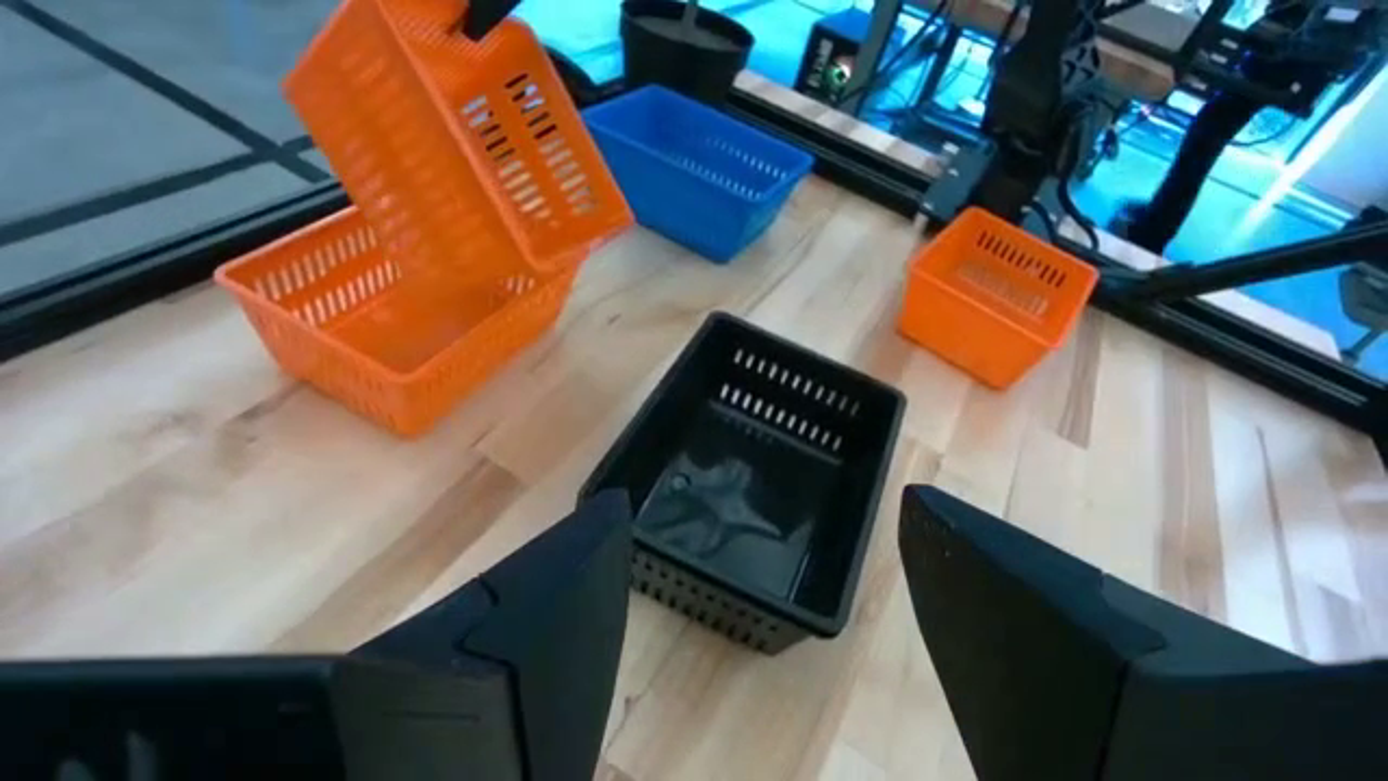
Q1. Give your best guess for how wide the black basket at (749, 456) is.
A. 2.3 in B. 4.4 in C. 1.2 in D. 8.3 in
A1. B

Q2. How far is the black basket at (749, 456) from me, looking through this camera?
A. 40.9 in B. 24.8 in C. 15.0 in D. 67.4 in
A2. C

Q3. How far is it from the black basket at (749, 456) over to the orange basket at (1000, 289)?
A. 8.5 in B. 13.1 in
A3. B

